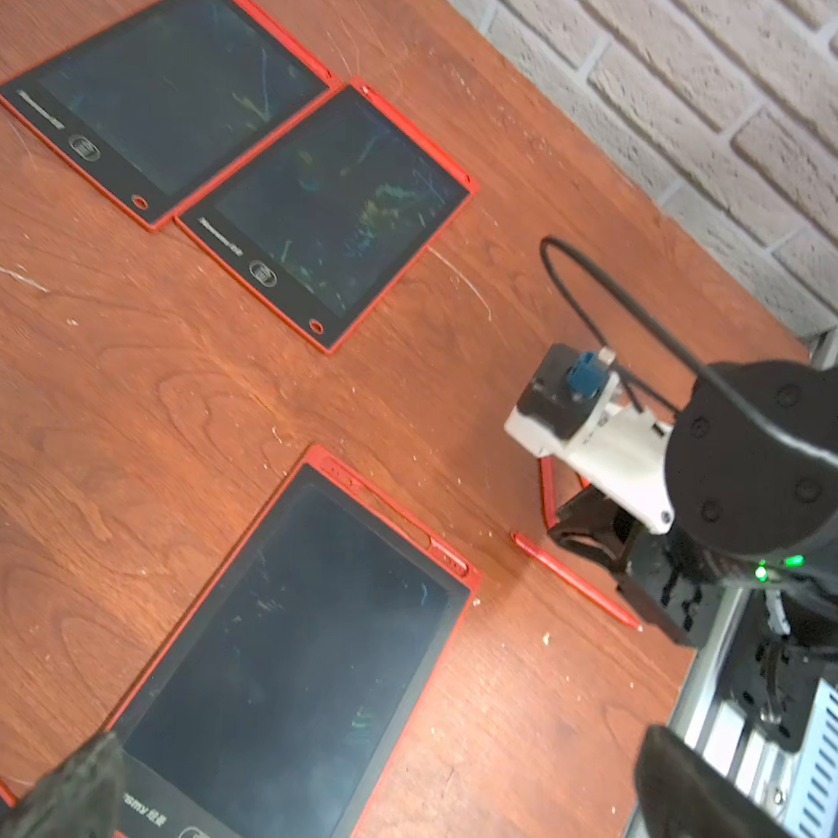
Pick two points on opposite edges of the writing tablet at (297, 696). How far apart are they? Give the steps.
True span ≈ 14.0 cm
Endpoints: (186, 617), (387, 760)
Span in the image = sqrt((387 - 186)^2 + (760 - 617)^2) = 247 px
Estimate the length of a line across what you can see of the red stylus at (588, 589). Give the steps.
True span ≈ 11.6 cm
Endpoints: (511, 533), (642, 628)
Span in the image = sqrt((642 - 511)^2 + (628 - 533)^2) = 162 px
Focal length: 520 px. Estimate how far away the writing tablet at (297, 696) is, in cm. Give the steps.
Distance from the camera = focal length * true span / span in the image = 520 * 14.0 / 247 = 29.5 cm
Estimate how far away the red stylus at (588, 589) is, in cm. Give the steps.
Distance from the camera = focal length * true span / span in the image = 520 * 11.6 / 162 = 37.2 cm
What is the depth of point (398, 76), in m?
0.47
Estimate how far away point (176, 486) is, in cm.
31.7
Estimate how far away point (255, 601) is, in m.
0.31
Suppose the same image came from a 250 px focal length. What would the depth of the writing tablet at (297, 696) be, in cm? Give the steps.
Distance from the camera = focal length * true span / span in the image = 250 * 14.0 / 247 = 14.2 cm
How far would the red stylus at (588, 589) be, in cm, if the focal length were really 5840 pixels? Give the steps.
Distance from the camera = focal length * true span / span in the image = 5840 * 11.6 / 162 = 418.2 cm
